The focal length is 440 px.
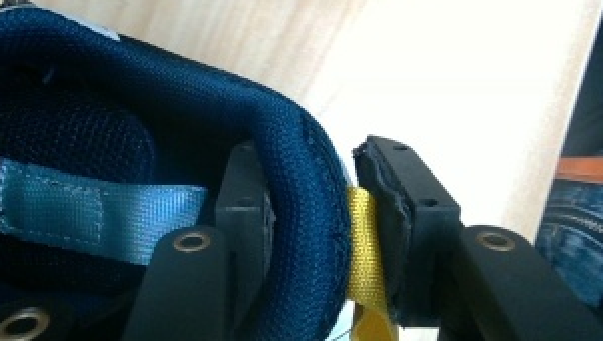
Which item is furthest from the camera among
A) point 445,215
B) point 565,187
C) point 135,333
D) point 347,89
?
point 565,187

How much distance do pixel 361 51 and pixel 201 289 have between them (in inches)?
7.16

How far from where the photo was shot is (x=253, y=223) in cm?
8.2

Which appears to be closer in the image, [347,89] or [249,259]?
[249,259]

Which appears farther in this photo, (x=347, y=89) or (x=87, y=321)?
(x=347, y=89)

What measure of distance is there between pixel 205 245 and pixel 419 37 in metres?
0.19

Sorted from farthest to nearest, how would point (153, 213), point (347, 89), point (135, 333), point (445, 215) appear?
point (347, 89)
point (153, 213)
point (445, 215)
point (135, 333)

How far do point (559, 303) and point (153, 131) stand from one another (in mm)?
113

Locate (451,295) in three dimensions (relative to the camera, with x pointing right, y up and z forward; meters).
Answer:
(0.028, -0.023, 0.081)

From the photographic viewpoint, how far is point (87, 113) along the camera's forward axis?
124 mm

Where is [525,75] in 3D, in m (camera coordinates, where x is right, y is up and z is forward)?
(0.121, 0.051, 0.238)

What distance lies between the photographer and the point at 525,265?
0.07 metres

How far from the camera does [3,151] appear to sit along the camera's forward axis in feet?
0.39

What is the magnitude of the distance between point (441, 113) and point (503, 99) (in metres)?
0.04

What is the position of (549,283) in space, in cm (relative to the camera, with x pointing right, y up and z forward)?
(3.8, -1.7, 6.6)

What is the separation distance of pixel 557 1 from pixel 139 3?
0.737 feet

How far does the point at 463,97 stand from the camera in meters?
0.23

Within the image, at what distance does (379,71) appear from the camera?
0.22 meters

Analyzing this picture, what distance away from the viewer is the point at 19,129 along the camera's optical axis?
0.12 metres

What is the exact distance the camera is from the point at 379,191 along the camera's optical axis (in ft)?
0.32

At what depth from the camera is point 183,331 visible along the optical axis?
0.186 ft

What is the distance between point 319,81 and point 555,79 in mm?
132

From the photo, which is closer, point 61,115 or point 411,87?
point 61,115
